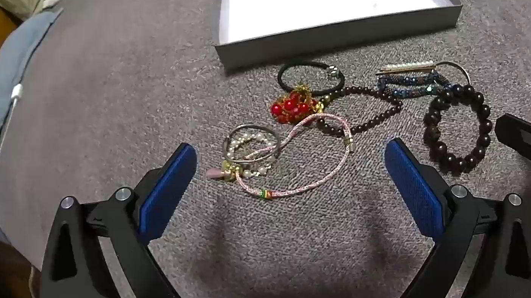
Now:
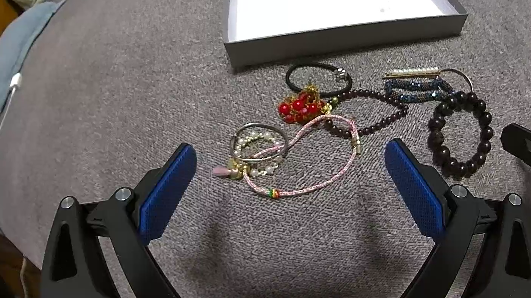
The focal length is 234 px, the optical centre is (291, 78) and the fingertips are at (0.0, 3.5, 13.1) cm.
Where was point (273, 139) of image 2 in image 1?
[266, 140]
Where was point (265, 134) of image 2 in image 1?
[257, 135]
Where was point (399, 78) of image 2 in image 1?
[393, 74]
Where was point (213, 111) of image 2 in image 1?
[207, 114]
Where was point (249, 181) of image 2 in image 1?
[242, 183]
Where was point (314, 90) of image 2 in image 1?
[305, 89]
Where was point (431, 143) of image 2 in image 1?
[427, 139]
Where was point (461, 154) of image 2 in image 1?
[459, 149]
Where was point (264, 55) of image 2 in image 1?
[256, 56]
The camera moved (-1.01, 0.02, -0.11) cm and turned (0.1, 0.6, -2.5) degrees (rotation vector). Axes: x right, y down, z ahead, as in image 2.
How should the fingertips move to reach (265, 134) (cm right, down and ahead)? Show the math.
Same point in image 1: (257, 135)
Lens distortion: small
Corrected for the turn = (257, 135) rotated by (-0.1, -0.6, 2.5) degrees = (252, 134)
Disparity in x = 252 - 265 = -13 px
Pixels from centre = 252 - 291 = -39 px
Depth = (focal length * move right - pixels from centre * move ahead) / disparity = (234 * (-1.01) - (-39) * (-0.11)) / (-13) = (-236.34 - 4.29) / (-13) = -240.63 / (-13) = 18.5 cm
Right of the camera ~ -2.1 cm
Down from the camera ~ 4.6 cm
Offset = (right, down, depth) - fingertips = (-2.1, 4.6, 18.5) - (0.0, 3.5, 13.1) = (-2.1, 1.1, 5.4) cm
Between the fingers? no
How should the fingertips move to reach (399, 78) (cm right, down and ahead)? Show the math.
Same point in image 1: (393, 74)
Lens distortion: small
Corrected for the turn = (393, 74) rotated by (-0.1, -0.6, 2.5) degrees = (390, 79)
Disparity in x = 390 - 399 = -9 px, too small to triangulate
Depth ~ 21.5 cm
Right of the camera ~ 10.8 cm
Down from the camera ~ 0.0 cm
Offset = (right, down, depth) - fingertips = (10.8, 0.0, 21.5) - (0.0, 3.5, 13.1) = (10.8, -3.5, 8.4) cm
Between the fingers? no
